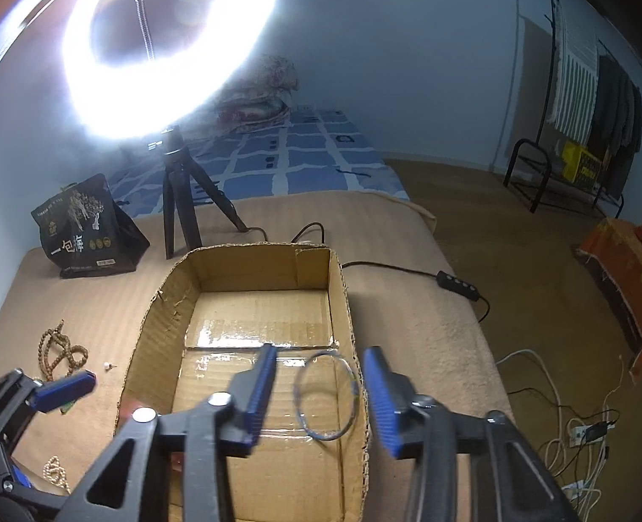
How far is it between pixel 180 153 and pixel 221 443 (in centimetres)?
28.5

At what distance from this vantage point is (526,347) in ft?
1.883

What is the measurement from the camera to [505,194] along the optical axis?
1316 mm

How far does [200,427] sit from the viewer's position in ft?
0.194

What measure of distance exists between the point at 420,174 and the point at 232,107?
42.92 inches

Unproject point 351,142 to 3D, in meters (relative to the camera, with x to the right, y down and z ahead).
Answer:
(0.102, -0.394, 0.794)

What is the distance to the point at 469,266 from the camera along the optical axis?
84.1cm

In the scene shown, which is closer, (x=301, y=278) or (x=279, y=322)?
(x=279, y=322)

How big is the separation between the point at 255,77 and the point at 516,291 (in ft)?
3.956

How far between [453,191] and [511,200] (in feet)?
1.441

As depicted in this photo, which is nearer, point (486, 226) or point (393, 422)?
point (393, 422)

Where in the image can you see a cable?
(400,268)

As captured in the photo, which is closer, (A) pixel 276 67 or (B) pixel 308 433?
(B) pixel 308 433

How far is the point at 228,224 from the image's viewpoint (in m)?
0.411

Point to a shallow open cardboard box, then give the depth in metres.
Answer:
[154,327], 0.201 metres

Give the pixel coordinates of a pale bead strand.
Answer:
(54,473)

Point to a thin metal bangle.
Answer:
(324, 397)

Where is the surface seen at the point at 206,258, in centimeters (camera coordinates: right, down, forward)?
(-12.5, -0.5, 26.7)

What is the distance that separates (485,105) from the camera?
1.258 metres

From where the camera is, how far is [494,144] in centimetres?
144.0

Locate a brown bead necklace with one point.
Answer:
(61, 352)

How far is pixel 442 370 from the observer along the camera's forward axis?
0.736ft
